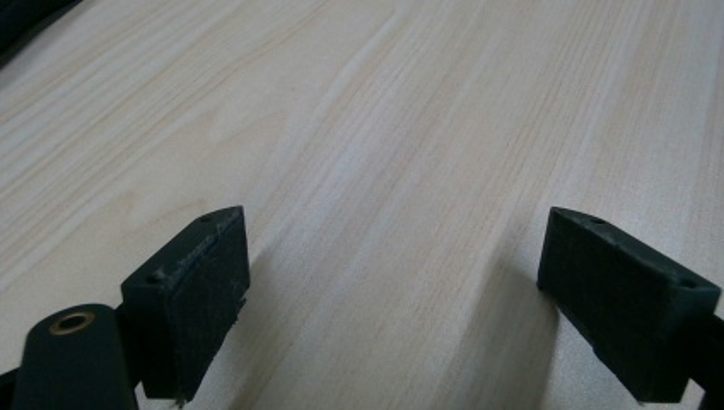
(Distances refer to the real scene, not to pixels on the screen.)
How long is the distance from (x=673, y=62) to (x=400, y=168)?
4.77 inches

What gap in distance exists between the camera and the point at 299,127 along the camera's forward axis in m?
0.13

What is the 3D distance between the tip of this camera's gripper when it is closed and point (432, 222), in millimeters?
12

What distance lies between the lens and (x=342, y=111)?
0.13 m

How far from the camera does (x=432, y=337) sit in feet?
0.33

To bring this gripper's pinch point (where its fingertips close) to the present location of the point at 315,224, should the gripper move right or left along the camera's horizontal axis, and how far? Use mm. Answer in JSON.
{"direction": "left", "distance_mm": 24}

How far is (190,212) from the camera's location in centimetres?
11.5

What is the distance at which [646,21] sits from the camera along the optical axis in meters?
0.16

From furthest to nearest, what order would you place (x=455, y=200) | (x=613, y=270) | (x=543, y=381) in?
1. (x=455, y=200)
2. (x=543, y=381)
3. (x=613, y=270)

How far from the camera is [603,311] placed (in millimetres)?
73

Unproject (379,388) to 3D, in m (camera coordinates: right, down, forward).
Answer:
(0.004, 0.046, 0.093)

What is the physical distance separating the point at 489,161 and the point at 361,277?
0.192 feet

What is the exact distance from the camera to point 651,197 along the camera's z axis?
118 mm

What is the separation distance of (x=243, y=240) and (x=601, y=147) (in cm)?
12.1

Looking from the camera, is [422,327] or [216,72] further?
[216,72]

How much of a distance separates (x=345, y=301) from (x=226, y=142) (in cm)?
6.8

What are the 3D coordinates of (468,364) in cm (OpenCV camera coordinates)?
(2.8, 4.1, 9.6)

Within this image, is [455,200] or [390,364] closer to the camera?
[390,364]

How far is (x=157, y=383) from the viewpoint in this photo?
6.3 centimetres

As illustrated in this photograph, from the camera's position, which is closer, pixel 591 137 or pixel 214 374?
pixel 214 374

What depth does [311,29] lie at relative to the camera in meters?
0.15

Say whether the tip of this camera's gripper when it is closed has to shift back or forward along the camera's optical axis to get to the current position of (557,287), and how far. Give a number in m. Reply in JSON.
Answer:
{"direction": "back", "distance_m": 0.025}

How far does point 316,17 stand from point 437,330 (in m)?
0.13

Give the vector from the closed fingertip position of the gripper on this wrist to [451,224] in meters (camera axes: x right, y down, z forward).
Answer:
(0.018, -0.002, 0.000)

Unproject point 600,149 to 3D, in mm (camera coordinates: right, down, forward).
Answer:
(82, -19, 127)

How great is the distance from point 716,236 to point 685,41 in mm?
89

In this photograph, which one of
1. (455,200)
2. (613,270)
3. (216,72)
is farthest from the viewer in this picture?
(216,72)
